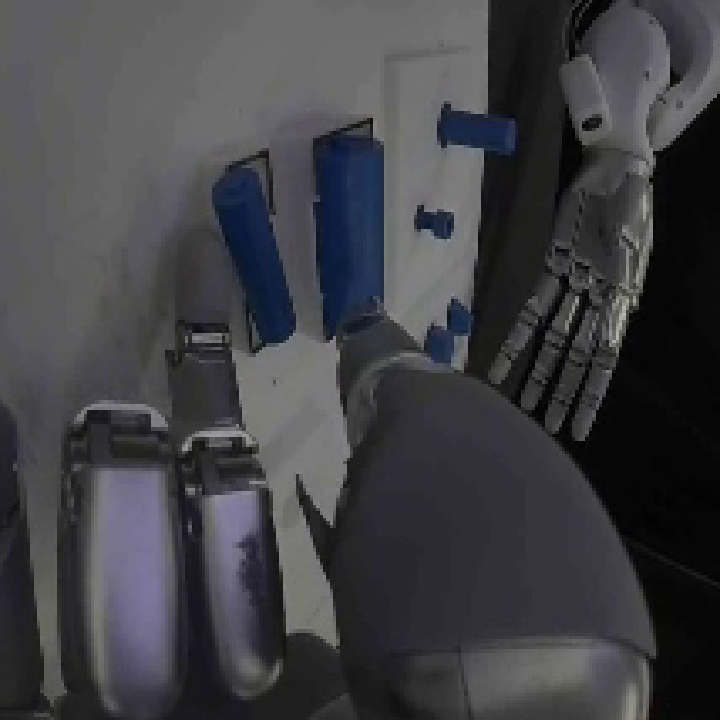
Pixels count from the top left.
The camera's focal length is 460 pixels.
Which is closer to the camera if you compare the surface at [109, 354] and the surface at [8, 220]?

The surface at [8, 220]

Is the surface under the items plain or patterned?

Plain

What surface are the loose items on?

A white tabletop

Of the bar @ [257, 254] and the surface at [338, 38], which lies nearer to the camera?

The bar @ [257, 254]

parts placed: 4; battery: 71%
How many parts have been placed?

4 parts

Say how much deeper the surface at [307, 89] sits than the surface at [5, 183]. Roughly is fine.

83 mm

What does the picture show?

A robot hand reaches over a white surface holding several blue pieces, with another metallic robotic hand at the right.

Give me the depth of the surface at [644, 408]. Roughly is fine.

865 mm

